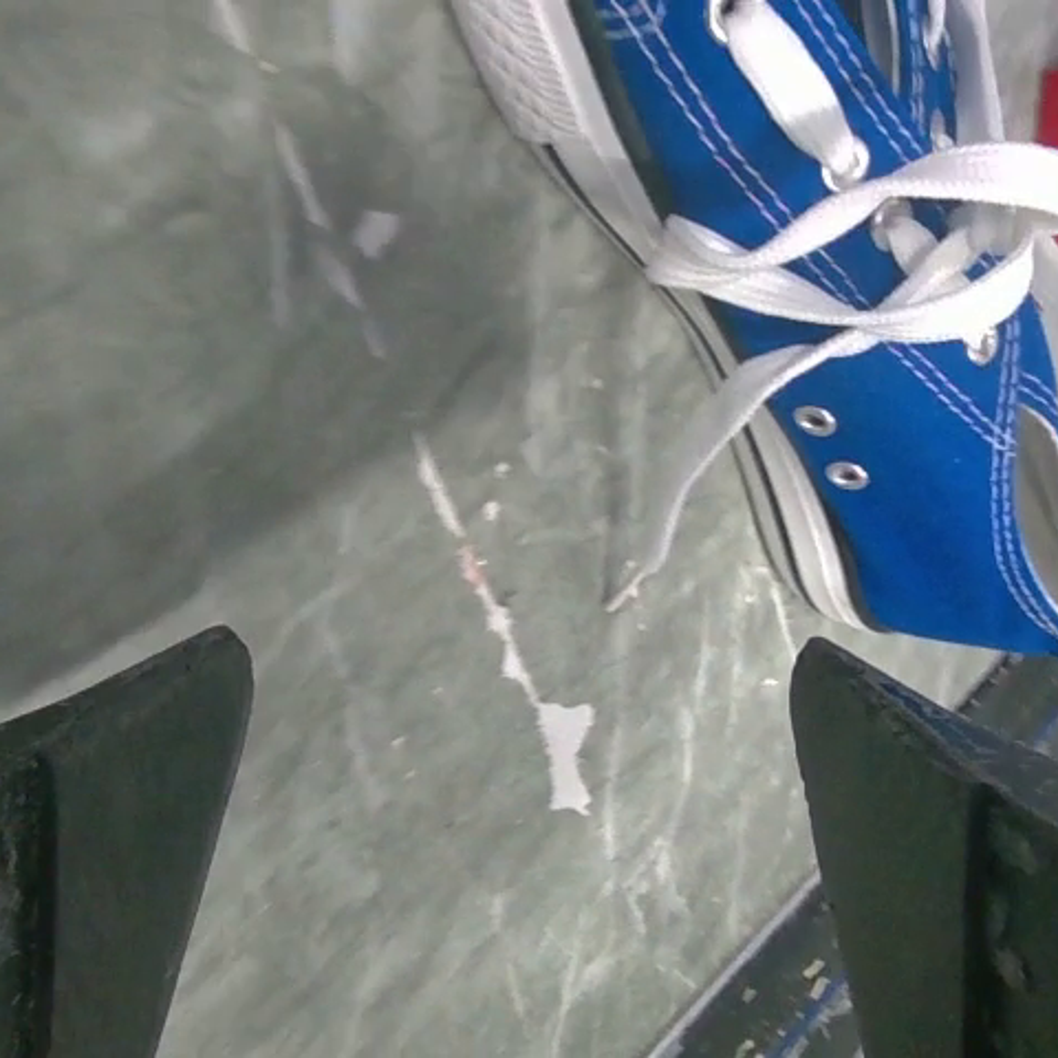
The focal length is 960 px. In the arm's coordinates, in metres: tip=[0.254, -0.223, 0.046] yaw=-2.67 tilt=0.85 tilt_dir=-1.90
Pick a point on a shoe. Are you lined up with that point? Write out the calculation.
Shoe: pixel (761, 131)
Where the gripper would land if lowered straight down: (372, 563)
Gap right in the picture ≈ 0.051 m
Gap up in the picture ≈ 0.077 m
Picture right, in the arm's axes = (cos(yaw), sin(yaw)) = (cos(-2.67), sin(-2.67)) = (-0.891, -0.454)
Picture up, in the arm's axes = (-sin(yaw), cos(yaw)) = (0.454, -0.891)
Move = gap right × picture right + gap up × picture up = 0.051 × (-0.891, -0.454) + 0.077 × (0.454, -0.891) = (-0.010, -0.092) m
Target = tip + move = (0.254, -0.223) + (-0.010, -0.092) = (0.244, -0.315) m
Distance to move = √((-0.010)² + (-0.092)²) = 0.093 m
Lined up (within 0.02 m)? 0.093 ≥ 0.02, so no
